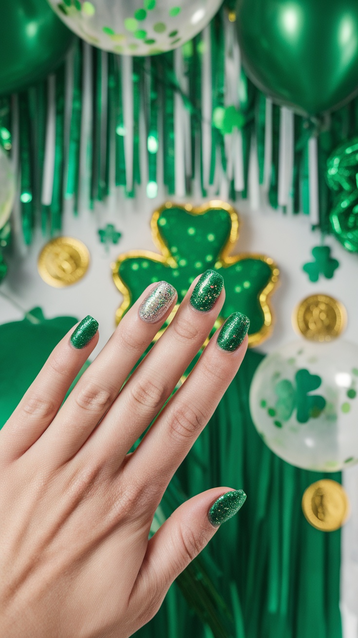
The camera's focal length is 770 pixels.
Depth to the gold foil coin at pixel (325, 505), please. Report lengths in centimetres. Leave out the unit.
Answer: 57.1
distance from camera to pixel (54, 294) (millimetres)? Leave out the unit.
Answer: 612
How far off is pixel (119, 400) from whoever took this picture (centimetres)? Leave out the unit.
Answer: 43.7
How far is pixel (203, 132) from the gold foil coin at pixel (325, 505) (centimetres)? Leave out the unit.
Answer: 30.2
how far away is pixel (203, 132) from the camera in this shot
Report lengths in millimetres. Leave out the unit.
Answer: 613
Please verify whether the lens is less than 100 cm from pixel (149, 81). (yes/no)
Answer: yes
